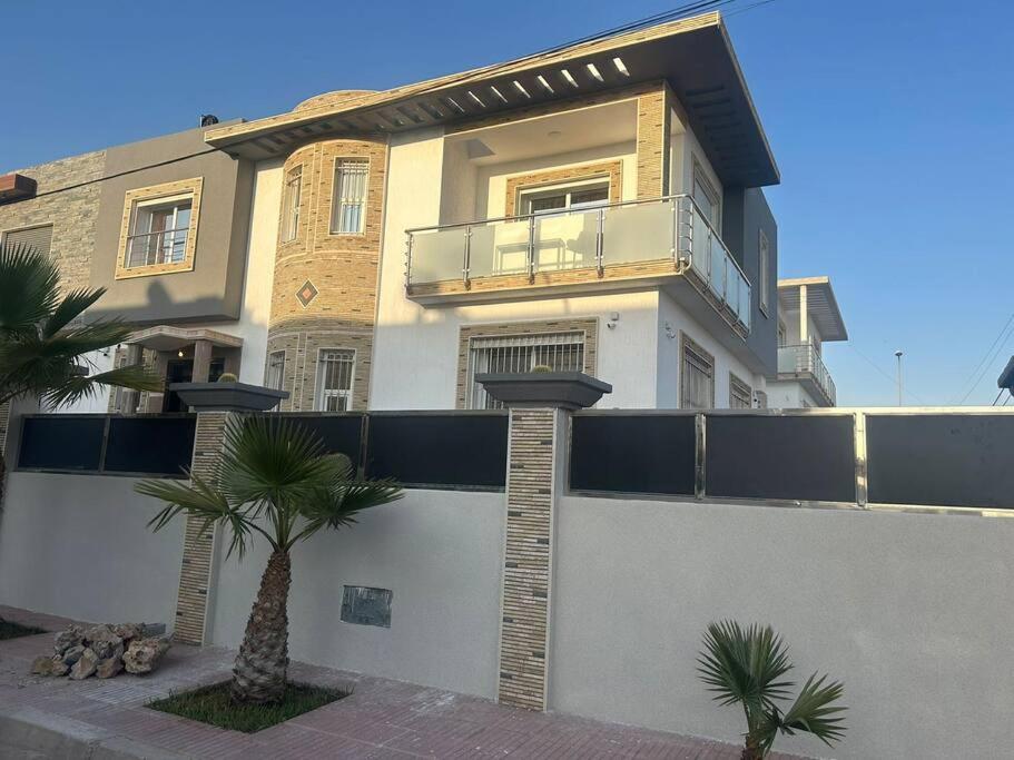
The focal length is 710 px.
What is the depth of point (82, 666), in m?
7.148
